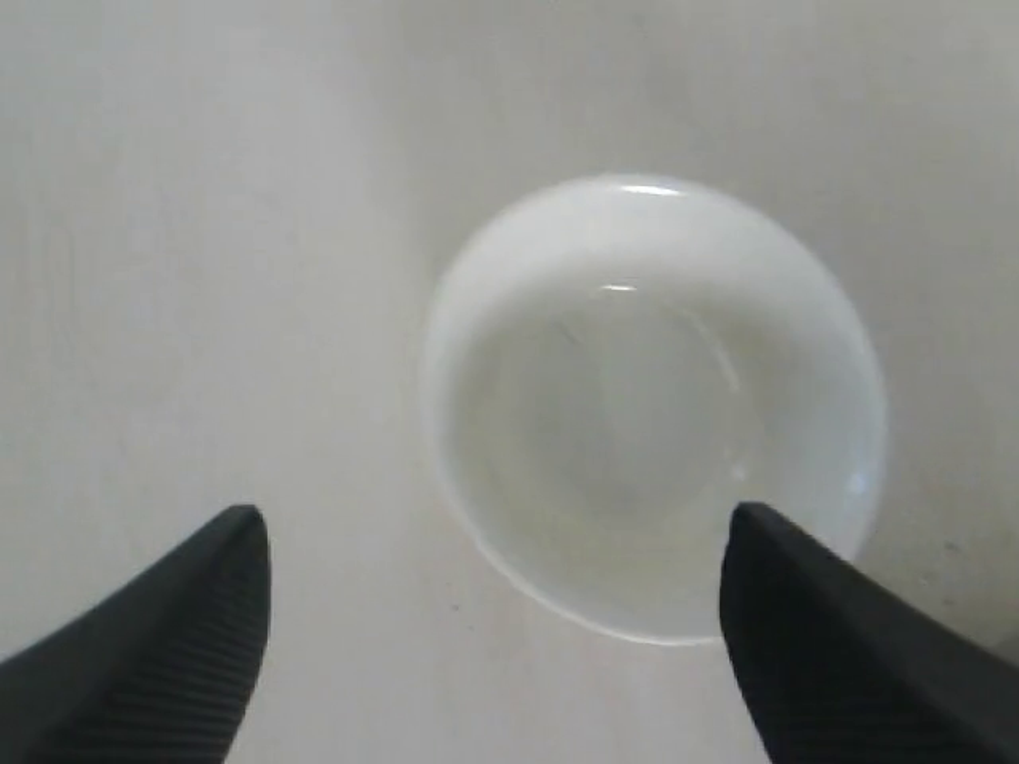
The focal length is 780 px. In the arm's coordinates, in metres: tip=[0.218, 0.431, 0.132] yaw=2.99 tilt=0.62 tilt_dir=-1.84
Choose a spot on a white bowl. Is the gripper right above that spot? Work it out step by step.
White bowl: at (653, 406)
Going straight down, the gripper lands at: (460, 557)
Error right in the picture ~ 0.064 m
Error up in the picture ~ 0.050 m
Picture right, in the arm's axes = (cos(yaw), sin(yaw)) = (cos(2.99), sin(2.99)) = (-0.989, 0.151)
Picture up, in the arm's axes = (-sin(yaw), cos(yaw)) = (-0.151, -0.989)
Move = error right * picture right + error up * picture up = 0.064 * (-0.989, 0.151) + 0.050 * (-0.151, -0.989) = (-0.071, -0.040) m
Goal = tip + move = (0.218, 0.431) + (-0.071, -0.040) = (0.147, 0.391) m
Length of the move = sqrt((-0.071)**2 + (-0.040)**2) = 0.081 m
Lined up (within 0.02 m)? 0.081 >= 0.02, so no
